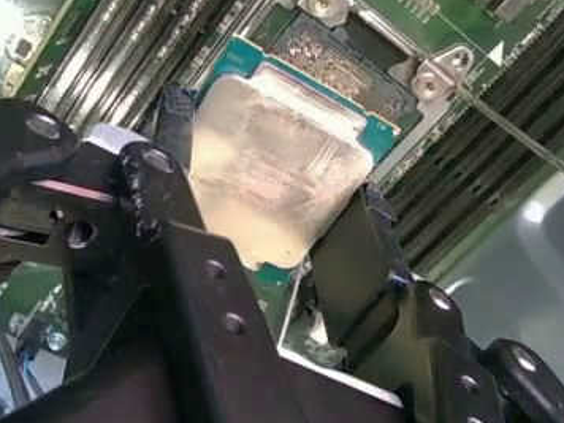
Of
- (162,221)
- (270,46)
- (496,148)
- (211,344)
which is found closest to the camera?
(211,344)

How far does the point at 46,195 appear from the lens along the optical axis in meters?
0.101

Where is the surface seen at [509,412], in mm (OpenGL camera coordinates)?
(38, -34, -109)

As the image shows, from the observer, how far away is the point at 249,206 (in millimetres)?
148

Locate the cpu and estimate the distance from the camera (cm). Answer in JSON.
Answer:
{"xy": [274, 167], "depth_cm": 14.5}

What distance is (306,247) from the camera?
0.157m

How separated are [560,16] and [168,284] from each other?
177 mm

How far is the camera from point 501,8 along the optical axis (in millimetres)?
198

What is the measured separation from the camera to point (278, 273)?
161mm

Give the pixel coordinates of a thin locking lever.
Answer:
(528, 140)

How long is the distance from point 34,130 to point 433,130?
15.6 centimetres

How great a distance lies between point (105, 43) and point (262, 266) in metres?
0.086

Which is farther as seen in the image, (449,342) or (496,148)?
(496,148)

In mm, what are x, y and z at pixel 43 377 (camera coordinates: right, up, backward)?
(-110, -77, -282)

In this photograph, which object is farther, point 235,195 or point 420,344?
point 235,195

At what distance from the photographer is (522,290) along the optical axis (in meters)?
0.230

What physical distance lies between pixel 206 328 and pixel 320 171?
0.078 meters

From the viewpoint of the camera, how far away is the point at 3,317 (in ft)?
0.798

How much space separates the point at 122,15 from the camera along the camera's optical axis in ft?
0.601
